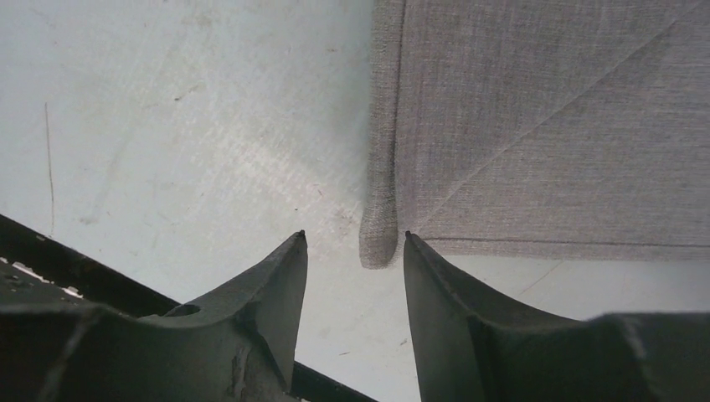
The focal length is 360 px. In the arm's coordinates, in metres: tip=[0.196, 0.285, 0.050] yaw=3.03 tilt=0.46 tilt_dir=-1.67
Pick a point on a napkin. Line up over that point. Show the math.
Napkin: at (544, 126)
Where the gripper would land: (355, 199)
Error right in the image: about 0.090 m
Error up in the image: about 0.038 m
Image right, in the arm's axes = (cos(yaw), sin(yaw)) = (cos(3.03), sin(3.03)) = (-0.994, 0.111)
Image up, in the arm's axes = (-sin(yaw), cos(yaw)) = (-0.111, -0.994)
Move = error right * image right + error up * image up = 0.090 * (-0.994, 0.111) + 0.038 * (-0.111, -0.994) = (-0.094, -0.028) m
Goal = tip + move = (0.196, 0.285) + (-0.094, -0.028) = (0.102, 0.257) m
Distance to move = sqrt((-0.094)^2 + (-0.028)^2) = 0.098 m
Already lined up (within 0.02 m)? 0.098 >= 0.02, so no
